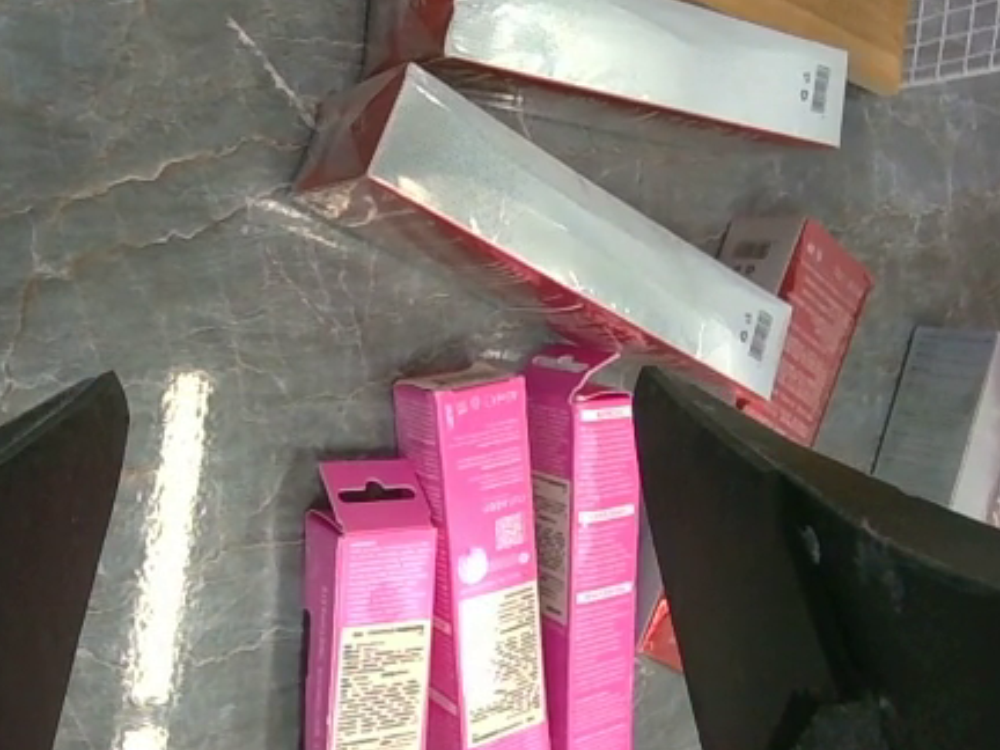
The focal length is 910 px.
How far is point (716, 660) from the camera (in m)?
0.113
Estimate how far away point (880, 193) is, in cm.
47.5
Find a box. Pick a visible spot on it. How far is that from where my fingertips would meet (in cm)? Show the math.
Where the fingertips would meet: at (377, 397), depth ≈ 14.9 cm
Box: at (366, 545), depth ≈ 29.5 cm
Forward = object depth − fingertip depth = 29.5 − 14.9 = 14.6 cm
Right of the fingertips ≈ -0.5 cm
Down from the fingertips ≈ 6.6 cm
Total distance = √(forward² + right² + down²) = √(14.6² + (-0.5)² + 6.6²) = 16.0 cm
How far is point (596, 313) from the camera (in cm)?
31.0
